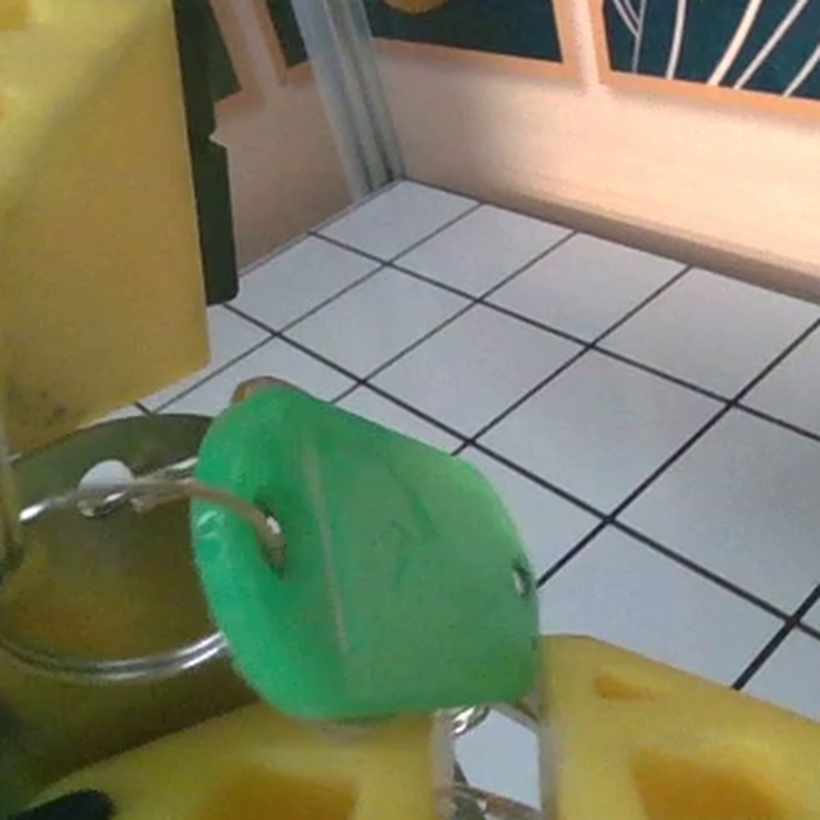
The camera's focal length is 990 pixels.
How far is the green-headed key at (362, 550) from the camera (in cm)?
7.7
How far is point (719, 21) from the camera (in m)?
0.556
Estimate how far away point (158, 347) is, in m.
0.074
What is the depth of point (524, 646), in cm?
8.4
